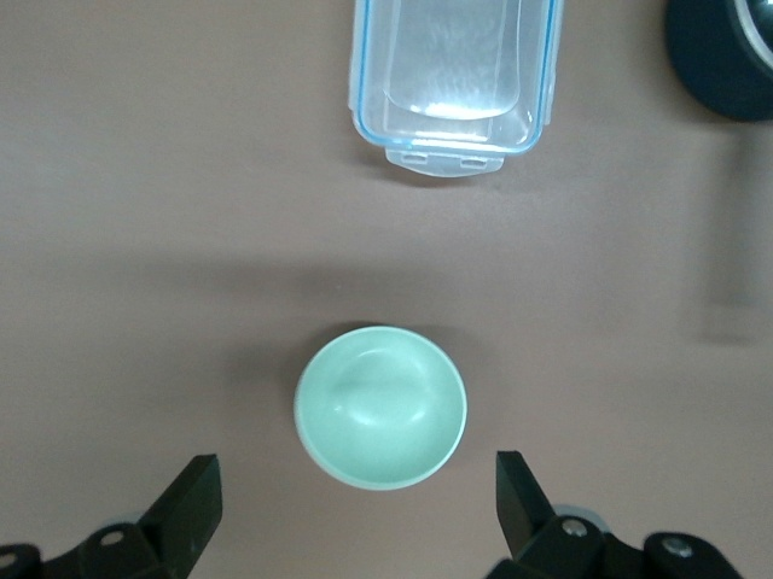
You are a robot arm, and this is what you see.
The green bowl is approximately 14.0 cm in width.
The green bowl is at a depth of 40.7 cm.
